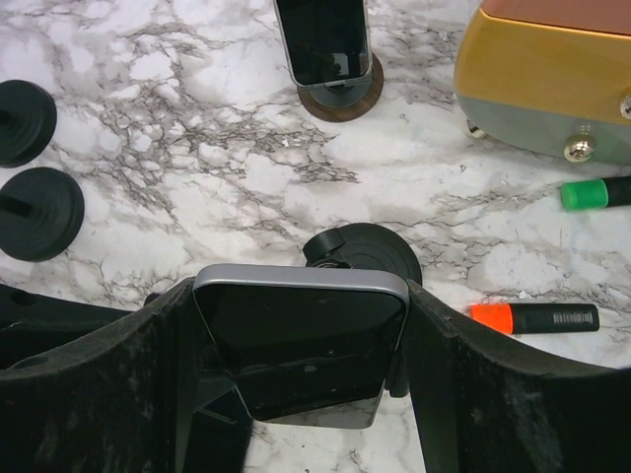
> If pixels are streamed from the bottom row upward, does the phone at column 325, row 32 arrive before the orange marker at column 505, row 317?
no
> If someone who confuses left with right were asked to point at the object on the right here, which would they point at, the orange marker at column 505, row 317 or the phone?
the phone
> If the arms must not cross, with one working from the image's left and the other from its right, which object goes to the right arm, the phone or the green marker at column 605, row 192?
the green marker
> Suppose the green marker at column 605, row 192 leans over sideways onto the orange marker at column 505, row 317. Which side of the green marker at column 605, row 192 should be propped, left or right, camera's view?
left
